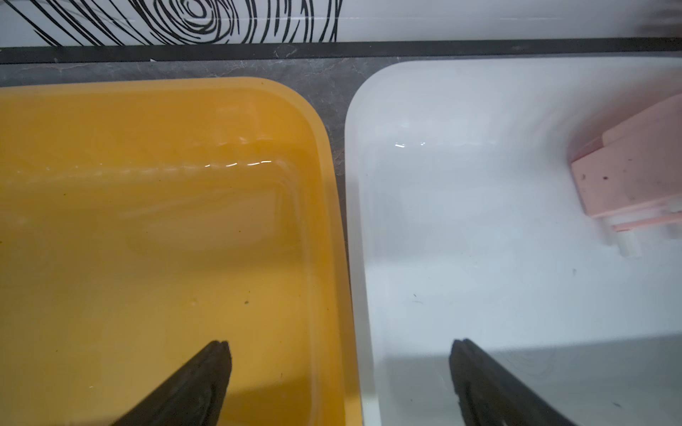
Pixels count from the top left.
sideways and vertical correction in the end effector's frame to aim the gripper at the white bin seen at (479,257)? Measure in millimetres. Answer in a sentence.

Move the gripper 118 millimetres right and 32 millimetres down.

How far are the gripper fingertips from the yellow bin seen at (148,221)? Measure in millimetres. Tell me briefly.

approx 185 millimetres

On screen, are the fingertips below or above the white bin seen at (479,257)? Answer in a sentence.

The fingertips appear below the white bin seen at (479,257) in the image.

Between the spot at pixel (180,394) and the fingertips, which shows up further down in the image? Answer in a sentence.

The spot at pixel (180,394) is further down in the image.

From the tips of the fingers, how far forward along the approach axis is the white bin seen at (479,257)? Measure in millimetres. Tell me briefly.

Around 100 millimetres forward.

